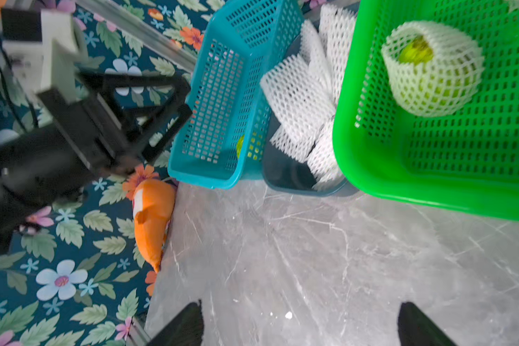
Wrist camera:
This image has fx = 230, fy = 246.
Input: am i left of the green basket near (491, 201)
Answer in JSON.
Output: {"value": true}
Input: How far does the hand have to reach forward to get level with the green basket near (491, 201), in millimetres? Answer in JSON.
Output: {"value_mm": 71}
